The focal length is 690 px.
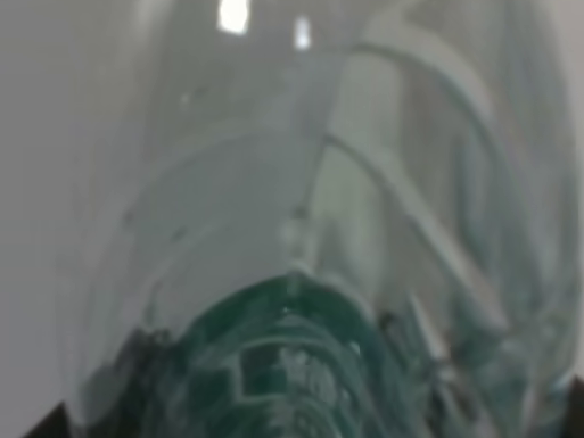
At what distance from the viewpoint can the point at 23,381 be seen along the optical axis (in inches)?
9.73

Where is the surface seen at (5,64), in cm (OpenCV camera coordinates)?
(-9.0, -4.9, 21.7)

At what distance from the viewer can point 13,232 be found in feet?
0.77

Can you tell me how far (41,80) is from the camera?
22.2 centimetres

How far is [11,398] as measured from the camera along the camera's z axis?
24.8 centimetres

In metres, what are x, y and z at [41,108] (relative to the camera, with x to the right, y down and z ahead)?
(-0.081, -0.036, 0.225)

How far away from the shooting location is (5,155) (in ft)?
0.74

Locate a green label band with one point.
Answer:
[276,310]

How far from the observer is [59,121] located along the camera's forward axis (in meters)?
0.23

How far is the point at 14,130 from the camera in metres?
0.22

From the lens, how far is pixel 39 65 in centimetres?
22.0
